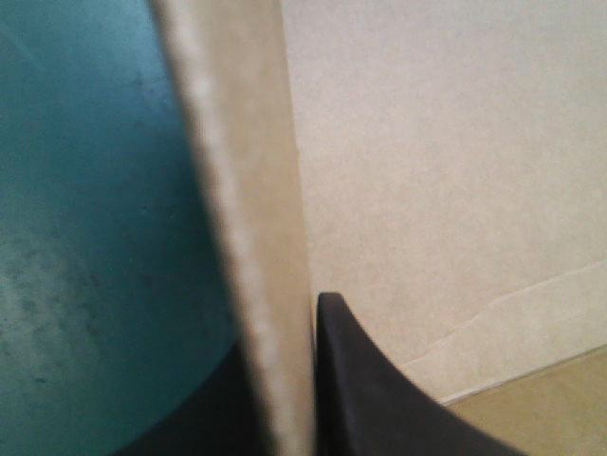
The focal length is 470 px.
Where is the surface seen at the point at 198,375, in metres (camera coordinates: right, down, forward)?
(-0.037, 0.063, 0.175)

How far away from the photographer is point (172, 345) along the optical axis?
0.564ft

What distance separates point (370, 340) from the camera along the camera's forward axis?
0.301 feet

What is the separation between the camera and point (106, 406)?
0.170 m

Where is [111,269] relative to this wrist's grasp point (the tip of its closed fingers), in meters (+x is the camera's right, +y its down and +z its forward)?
(-0.067, -0.009, 0.044)

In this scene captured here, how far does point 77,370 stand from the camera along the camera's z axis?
0.167 meters

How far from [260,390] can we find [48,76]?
0.129m

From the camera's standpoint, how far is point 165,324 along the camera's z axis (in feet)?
0.560

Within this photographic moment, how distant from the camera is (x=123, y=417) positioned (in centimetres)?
17.2

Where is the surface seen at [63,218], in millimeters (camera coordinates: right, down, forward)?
(-80, 5, 159)

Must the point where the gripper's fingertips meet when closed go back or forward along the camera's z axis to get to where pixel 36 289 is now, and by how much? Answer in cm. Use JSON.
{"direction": "forward", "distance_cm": 4.1}

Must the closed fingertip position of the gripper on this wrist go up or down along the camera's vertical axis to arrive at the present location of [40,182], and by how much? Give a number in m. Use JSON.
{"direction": "up", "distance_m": 0.039}

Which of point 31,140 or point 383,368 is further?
point 31,140

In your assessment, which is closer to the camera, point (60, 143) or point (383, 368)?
point (383, 368)

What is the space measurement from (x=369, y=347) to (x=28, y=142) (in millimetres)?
129

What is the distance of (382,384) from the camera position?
76 mm

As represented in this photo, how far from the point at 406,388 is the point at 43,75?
0.474ft

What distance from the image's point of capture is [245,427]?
64mm

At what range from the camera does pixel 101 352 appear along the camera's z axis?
168 millimetres

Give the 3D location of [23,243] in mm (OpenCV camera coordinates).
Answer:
(-92, 13, 158)

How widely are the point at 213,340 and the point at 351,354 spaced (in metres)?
0.100

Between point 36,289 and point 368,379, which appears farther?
point 36,289

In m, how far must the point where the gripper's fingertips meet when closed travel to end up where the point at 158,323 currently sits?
0.073

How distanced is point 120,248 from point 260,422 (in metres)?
0.114
